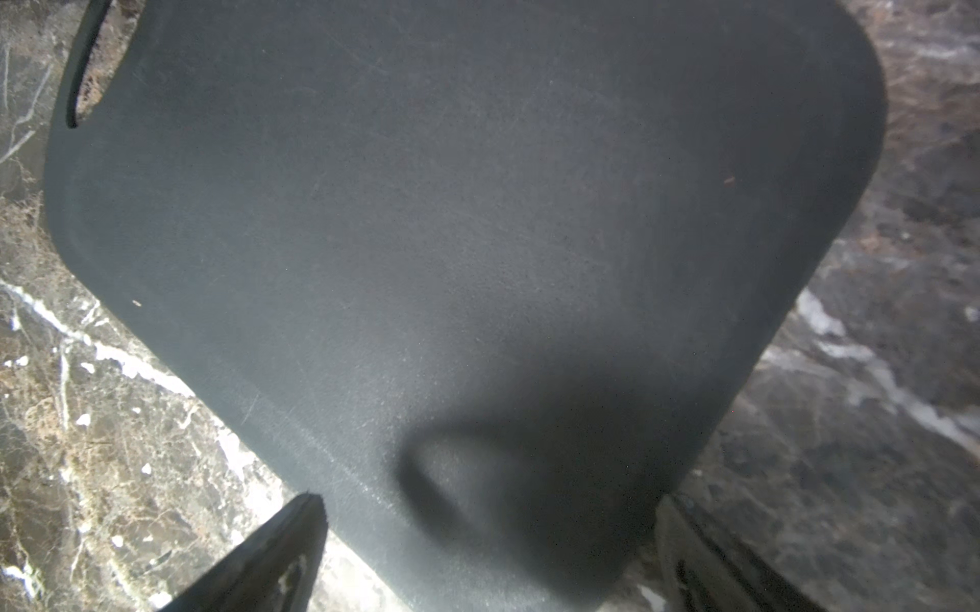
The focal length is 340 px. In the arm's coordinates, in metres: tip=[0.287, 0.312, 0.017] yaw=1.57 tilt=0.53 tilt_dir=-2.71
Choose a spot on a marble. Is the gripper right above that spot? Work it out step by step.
Marble: at (835, 470)
Where the gripper would land: (493, 492)
Error right in the image: about 0.088 m
Error up in the image: about 0.013 m
Image right, in the arm's axes = (cos(yaw), sin(yaw)) = (cos(1.57), sin(1.57)) = (0.001, 1.000)
Image up, in the arm's axes = (-sin(yaw), cos(yaw)) = (-1.000, 0.001)
Move = error right * image right + error up * image up = 0.088 * (0.001, 1.000) + 0.013 * (-1.000, 0.001) = (-0.013, 0.088) m
New position = tip + move = (0.287, 0.312) + (-0.013, 0.088) = (0.274, 0.400) m
Length of the move = sqrt((-0.013)^2 + 0.088^2) = 0.089 m
Lined up (within 0.02 m)? 0.089 >= 0.02, so no
